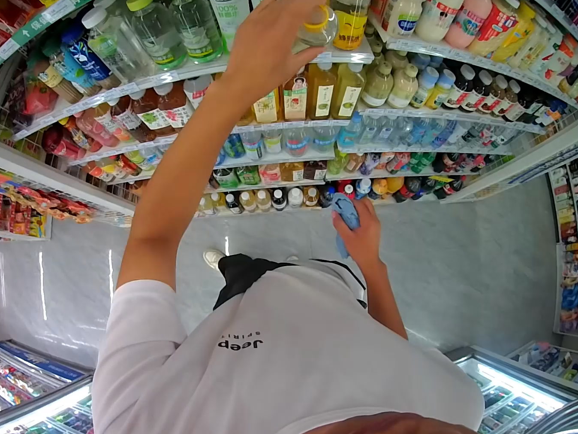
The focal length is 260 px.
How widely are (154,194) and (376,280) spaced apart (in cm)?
41.4

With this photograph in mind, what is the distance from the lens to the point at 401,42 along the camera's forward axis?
0.35 metres

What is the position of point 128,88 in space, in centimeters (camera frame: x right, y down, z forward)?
(-29.8, -25.3, 39.3)

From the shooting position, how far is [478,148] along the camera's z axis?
0.85 metres

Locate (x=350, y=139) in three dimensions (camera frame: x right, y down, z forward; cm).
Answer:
(20.1, -24.2, 79.8)

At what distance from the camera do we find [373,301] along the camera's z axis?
1.578 ft

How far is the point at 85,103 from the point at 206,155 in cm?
36.2

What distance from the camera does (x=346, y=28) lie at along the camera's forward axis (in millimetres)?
344

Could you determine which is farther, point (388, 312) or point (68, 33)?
point (388, 312)

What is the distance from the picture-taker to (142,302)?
0.23 metres

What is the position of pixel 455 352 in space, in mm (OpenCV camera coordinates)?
(1302, 984, 1501)

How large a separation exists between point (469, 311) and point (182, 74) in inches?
80.23

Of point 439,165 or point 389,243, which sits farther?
point 389,243

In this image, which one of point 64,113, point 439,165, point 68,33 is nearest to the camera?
point 68,33

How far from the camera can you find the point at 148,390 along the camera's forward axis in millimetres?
160

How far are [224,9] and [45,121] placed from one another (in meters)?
0.49

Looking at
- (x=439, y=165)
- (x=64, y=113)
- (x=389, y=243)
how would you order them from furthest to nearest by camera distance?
(x=389, y=243) → (x=439, y=165) → (x=64, y=113)

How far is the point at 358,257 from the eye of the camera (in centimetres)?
49.1

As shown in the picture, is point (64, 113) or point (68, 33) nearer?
point (68, 33)

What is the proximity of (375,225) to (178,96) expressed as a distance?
0.49 metres

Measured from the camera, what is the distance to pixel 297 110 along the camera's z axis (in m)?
0.59

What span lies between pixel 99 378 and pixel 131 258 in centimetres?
15.7

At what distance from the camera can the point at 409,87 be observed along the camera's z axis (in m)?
0.53
